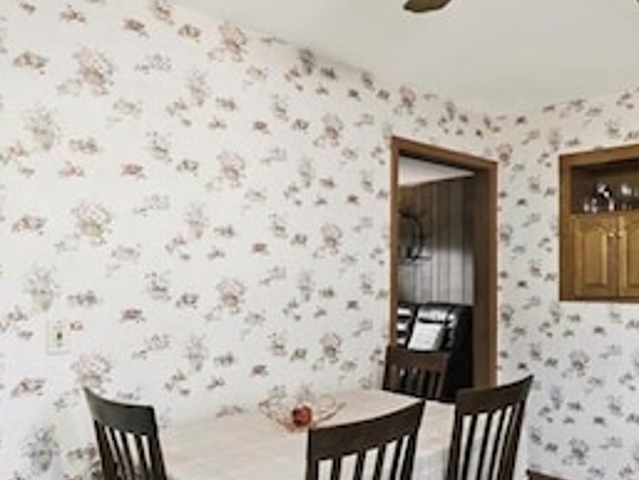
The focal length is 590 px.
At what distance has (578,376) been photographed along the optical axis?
313cm

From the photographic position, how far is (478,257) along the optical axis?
3.71 meters

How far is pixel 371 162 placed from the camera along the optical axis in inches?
121

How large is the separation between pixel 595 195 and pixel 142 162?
2.44 m

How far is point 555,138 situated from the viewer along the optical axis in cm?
335

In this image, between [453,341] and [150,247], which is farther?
[453,341]

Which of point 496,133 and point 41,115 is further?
point 496,133

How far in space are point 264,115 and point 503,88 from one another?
4.39 feet

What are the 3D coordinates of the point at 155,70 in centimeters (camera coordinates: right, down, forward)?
(-57, -62, 242)

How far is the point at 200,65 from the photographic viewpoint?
2.52 meters

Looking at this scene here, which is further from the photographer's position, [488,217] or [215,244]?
[488,217]

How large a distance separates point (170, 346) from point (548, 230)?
7.32 feet

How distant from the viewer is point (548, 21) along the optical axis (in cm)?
227

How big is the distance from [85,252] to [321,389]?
1192 millimetres

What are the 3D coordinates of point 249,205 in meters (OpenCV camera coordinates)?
(-0.25, -0.14, 2.63)

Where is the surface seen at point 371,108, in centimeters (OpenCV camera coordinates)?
(31, -67, 308)

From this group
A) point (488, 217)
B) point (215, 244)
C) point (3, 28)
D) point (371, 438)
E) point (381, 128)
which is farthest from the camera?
point (488, 217)

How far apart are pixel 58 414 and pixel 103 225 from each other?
0.65 metres

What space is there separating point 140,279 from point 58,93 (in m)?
0.68

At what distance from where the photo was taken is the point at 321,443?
1.35 m

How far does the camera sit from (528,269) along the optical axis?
346cm

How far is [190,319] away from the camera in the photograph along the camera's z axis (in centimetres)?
243

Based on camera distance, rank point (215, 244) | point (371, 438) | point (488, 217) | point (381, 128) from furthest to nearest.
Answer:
point (488, 217), point (381, 128), point (215, 244), point (371, 438)
